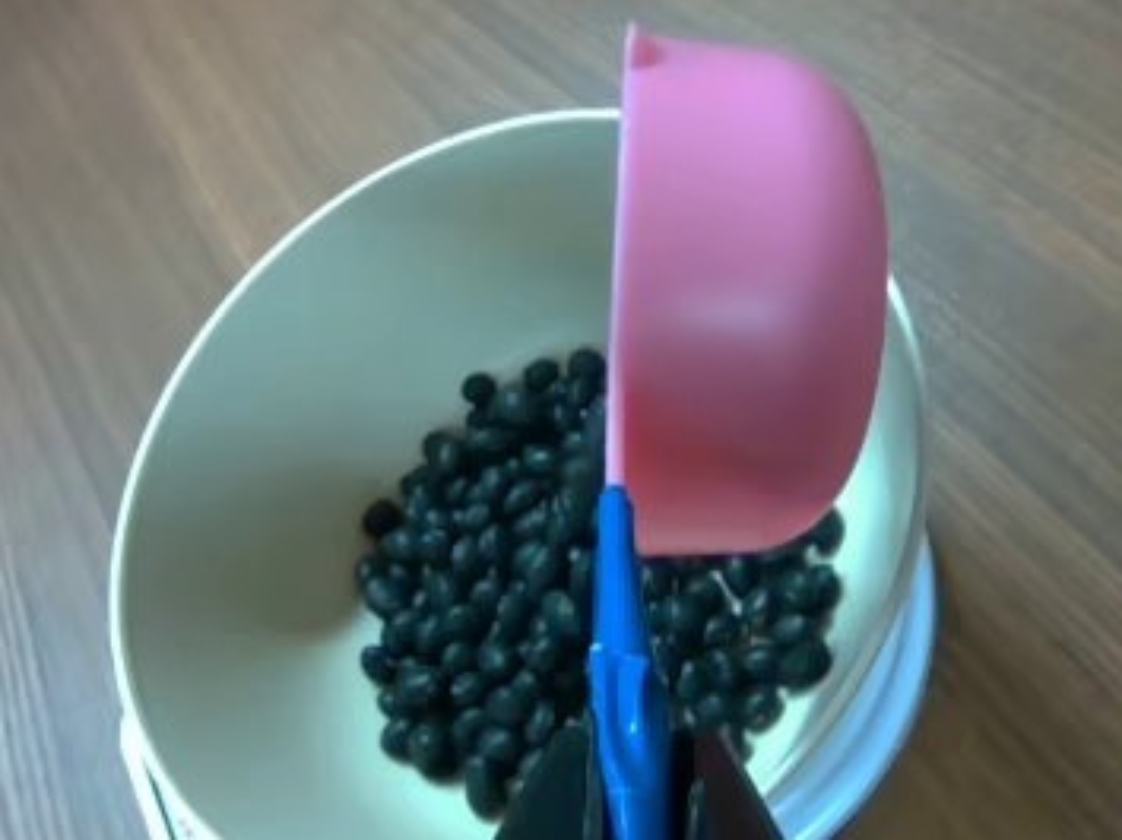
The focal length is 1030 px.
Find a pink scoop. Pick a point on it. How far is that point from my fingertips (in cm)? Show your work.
Where the fingertips would meet: at (643, 781), depth ~ 9.5 cm
Pink scoop: at (752, 226), depth ~ 12.7 cm
Ahead = object depth - fingertip depth = 12.7 - 9.5 = 3.2 cm
Right of the fingertips ~ 1.3 cm
Down from the fingertips ~ -5.7 cm
Distance = sqrt(ahead**2 + right**2 + down**2) = sqrt(3.2**2 + 1.3**2 + (-5.7)**2) = 6.7 cm
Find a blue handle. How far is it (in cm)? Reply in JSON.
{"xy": [632, 702], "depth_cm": 8.4}
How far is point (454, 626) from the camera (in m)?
0.234
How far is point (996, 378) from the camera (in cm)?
28.0
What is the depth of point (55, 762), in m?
0.319
